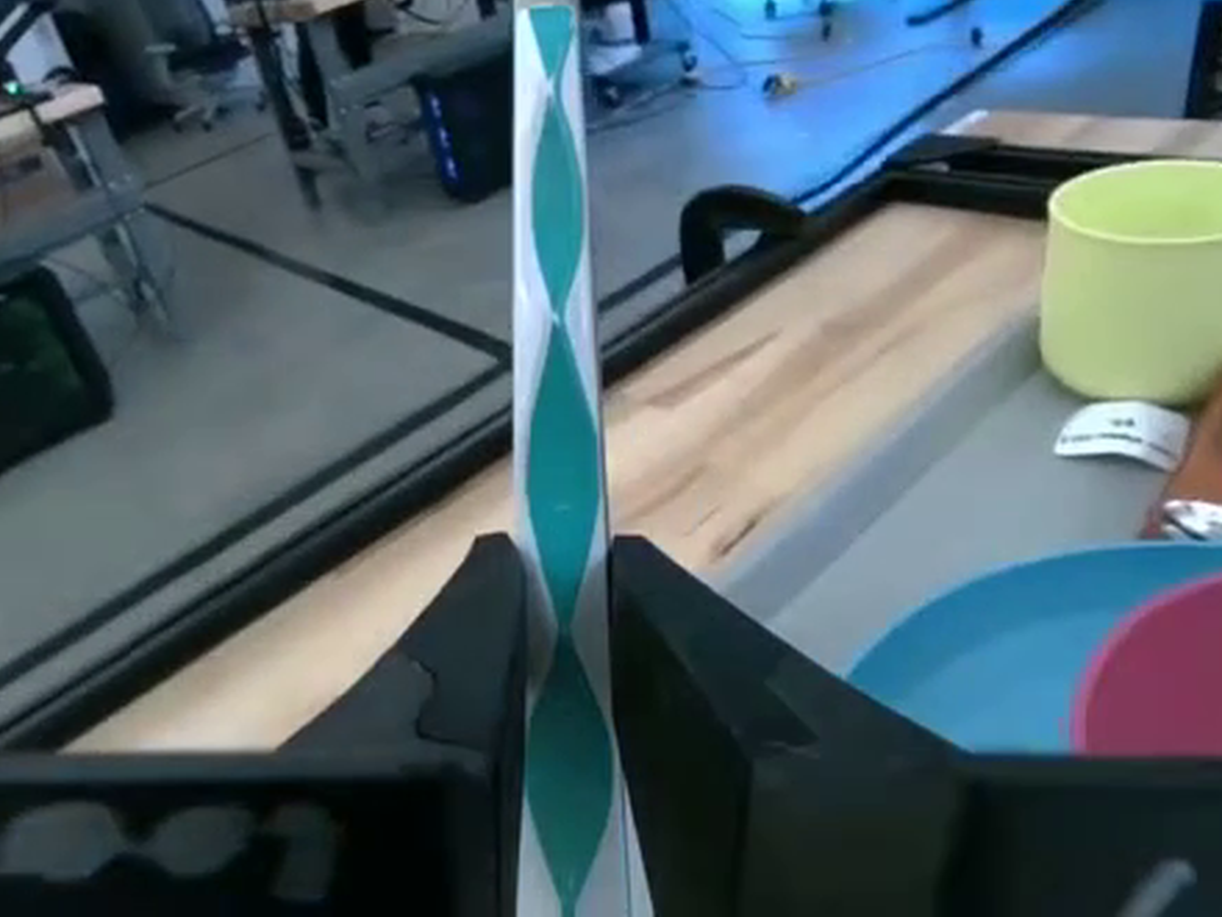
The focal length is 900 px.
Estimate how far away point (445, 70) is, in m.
3.428
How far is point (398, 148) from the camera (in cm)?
417.1
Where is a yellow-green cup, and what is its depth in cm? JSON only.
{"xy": [1167, 279], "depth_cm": 37.0}
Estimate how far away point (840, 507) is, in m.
0.394
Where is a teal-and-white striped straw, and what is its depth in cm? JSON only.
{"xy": [545, 334], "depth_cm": 10.0}
